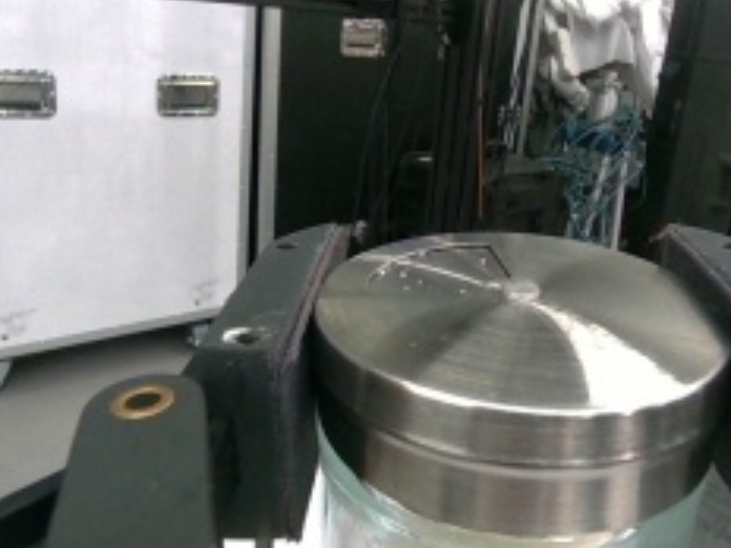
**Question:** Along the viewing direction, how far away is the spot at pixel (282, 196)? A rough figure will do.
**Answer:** It's about 198 cm away.

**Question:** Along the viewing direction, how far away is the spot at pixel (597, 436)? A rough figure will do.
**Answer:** It's about 7 cm away.

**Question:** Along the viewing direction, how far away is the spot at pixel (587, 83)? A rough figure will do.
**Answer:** It's about 248 cm away.

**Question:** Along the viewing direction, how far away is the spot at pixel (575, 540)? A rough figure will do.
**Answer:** It's about 7 cm away.

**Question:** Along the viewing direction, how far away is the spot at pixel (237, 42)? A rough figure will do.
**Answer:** It's about 179 cm away.

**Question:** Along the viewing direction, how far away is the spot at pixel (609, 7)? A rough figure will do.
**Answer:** It's about 244 cm away.

